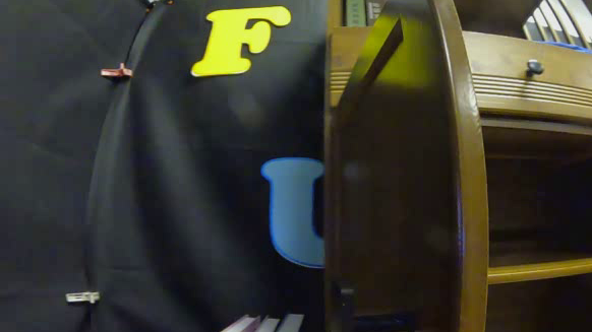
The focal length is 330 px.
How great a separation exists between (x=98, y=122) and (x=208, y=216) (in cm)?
45.4

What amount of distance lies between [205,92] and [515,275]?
88.3 centimetres

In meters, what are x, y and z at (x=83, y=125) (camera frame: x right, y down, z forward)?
(-0.580, -0.143, 0.748)

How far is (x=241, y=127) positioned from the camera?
0.87 meters

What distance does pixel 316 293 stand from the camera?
77.4cm

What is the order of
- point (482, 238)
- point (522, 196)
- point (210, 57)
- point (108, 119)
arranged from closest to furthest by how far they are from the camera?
point (482, 238) → point (522, 196) → point (108, 119) → point (210, 57)

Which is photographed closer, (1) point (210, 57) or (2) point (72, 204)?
(2) point (72, 204)

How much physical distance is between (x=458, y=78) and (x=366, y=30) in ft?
1.20

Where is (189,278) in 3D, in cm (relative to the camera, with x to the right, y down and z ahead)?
(-28.9, 32.5, 77.8)

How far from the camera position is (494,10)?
2.473ft

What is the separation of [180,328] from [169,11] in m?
1.17

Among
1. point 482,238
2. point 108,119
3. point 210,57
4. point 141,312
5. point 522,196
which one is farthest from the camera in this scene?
point 210,57

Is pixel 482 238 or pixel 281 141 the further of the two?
pixel 281 141

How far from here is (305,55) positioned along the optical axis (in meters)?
0.93

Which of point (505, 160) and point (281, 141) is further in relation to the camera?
point (281, 141)

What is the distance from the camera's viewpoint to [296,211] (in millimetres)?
817

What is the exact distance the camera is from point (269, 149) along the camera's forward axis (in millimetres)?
857

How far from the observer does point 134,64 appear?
0.92m

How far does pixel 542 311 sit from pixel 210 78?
1170 mm

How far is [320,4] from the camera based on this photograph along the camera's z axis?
99.8 centimetres

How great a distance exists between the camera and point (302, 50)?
934 mm

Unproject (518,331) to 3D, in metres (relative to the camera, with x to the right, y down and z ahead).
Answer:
(0.545, 0.458, 0.567)

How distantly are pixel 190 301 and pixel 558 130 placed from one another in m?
0.90
